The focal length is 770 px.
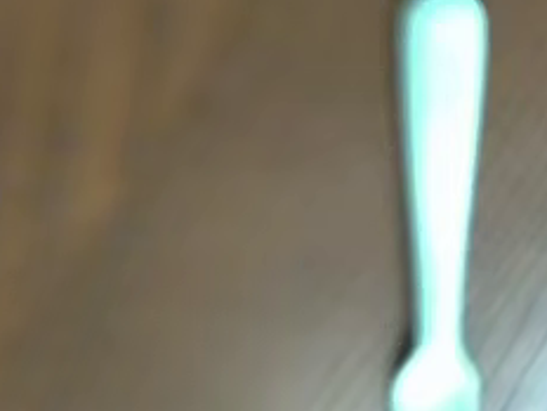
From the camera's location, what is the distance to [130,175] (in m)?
0.236

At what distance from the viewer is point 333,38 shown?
0.722 feet

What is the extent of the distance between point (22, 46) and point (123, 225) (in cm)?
6.1

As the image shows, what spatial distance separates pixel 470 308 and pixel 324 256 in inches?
1.85

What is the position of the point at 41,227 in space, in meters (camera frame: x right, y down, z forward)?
(-0.073, 0.007, 0.243)

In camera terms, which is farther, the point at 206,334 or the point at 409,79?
the point at 206,334

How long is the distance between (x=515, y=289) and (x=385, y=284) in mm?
39

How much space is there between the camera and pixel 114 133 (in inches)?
9.22

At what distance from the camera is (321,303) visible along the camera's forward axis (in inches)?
9.28

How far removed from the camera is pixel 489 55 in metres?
0.215

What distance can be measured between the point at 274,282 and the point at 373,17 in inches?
3.30

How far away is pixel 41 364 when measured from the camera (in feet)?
0.830

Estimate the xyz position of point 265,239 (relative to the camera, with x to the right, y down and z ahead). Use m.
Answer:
(-0.002, 0.011, 0.234)

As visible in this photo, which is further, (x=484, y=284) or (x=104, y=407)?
(x=104, y=407)

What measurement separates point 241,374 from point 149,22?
4.39 inches

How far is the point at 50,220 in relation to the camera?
0.795 feet

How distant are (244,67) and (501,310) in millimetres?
106

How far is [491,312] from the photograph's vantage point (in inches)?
9.02

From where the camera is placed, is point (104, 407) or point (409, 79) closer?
point (409, 79)

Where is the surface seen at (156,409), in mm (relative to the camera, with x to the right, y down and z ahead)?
(-38, 67, 250)

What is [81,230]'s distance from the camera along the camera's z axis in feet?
0.793
